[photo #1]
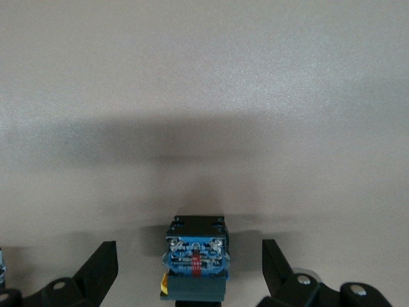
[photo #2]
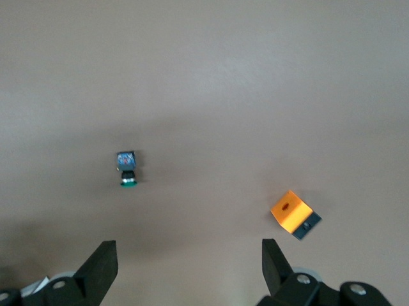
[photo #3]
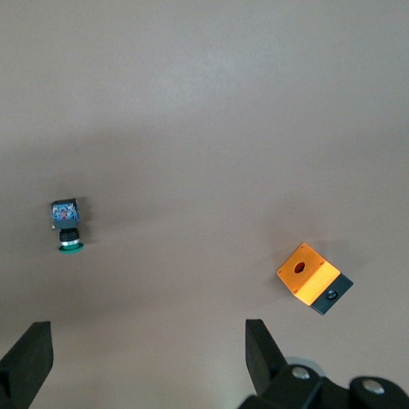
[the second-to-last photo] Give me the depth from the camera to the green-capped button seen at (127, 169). 21.4 inches.
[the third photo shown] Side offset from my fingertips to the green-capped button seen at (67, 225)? Left: 5.4 inches.
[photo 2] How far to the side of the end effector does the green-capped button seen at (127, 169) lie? Left: 6.2 inches.
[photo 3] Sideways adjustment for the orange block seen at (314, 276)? Right: 9.0 inches.
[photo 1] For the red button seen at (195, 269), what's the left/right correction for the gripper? Right: 0.2 inches.
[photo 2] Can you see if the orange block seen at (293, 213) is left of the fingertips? Nope.
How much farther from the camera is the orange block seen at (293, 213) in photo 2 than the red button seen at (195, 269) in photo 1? 16.0 inches.
